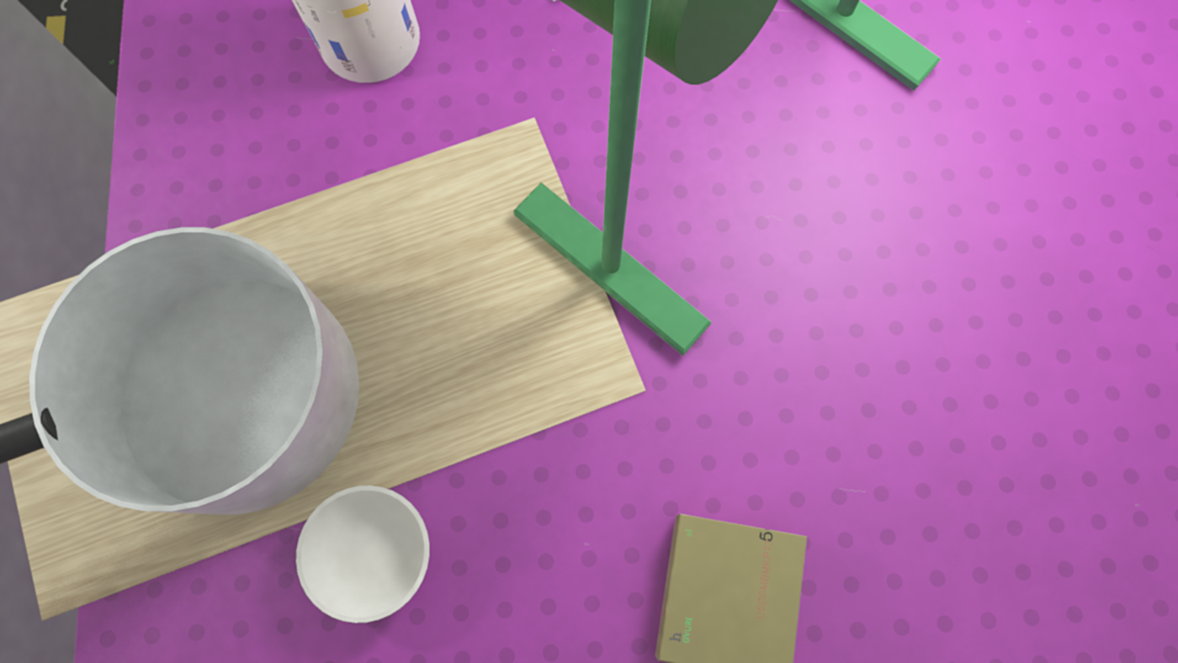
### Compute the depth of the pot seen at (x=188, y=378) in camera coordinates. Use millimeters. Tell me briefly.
It's 595 millimeters away.

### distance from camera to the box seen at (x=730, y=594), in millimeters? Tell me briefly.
Maybe 539 millimeters.

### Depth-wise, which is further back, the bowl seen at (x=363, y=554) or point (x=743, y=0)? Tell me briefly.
Farther: the bowl seen at (x=363, y=554)

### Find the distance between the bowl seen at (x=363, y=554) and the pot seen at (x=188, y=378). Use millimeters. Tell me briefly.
That's roughly 174 millimeters.

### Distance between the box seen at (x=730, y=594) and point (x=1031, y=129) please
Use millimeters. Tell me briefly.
Approximately 416 millimeters.

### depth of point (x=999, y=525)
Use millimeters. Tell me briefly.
Somewhere near 578 millimeters.

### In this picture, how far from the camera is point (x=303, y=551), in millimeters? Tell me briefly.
The depth is 548 millimeters.

